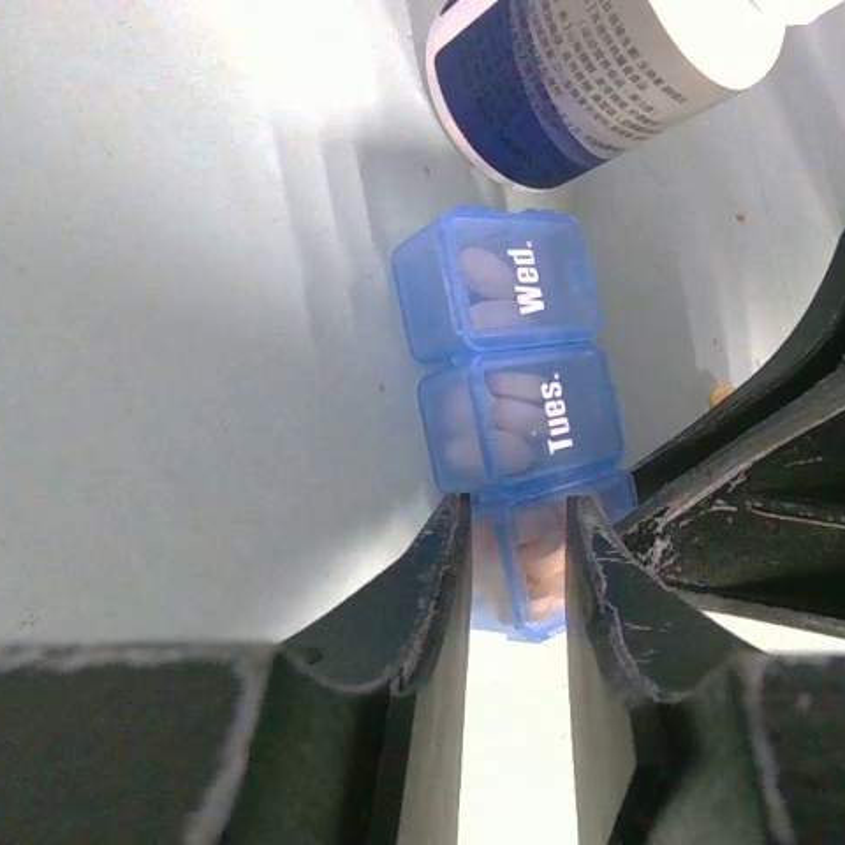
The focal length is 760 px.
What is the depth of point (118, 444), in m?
0.12
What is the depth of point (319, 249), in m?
0.15
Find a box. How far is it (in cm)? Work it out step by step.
Location: (492, 273)
Opposite edges: (399, 292), (589, 265)
Apparent size = √((589 - 399)² + (292 - 265)²) = 192 px
Actual size ≈ 4.1 cm
Distance = focal length · actual size / apparent size = 760 · 4.1 / 192 = 16.2 cm
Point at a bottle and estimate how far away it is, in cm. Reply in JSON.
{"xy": [565, 78], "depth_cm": 15.1}
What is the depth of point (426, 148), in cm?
17.3
